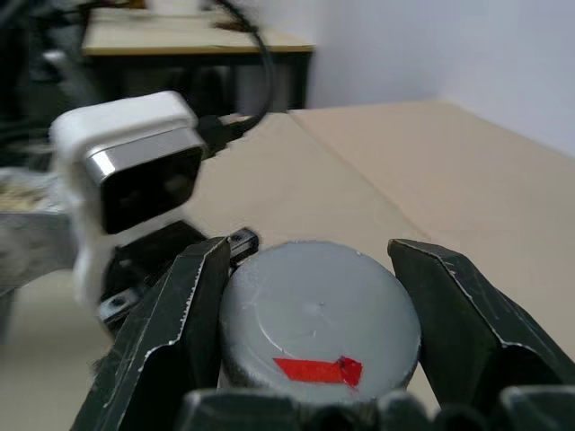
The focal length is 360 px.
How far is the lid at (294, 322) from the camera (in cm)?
7.9
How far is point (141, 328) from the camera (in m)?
0.061
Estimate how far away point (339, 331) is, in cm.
7.5
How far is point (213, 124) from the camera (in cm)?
14.7
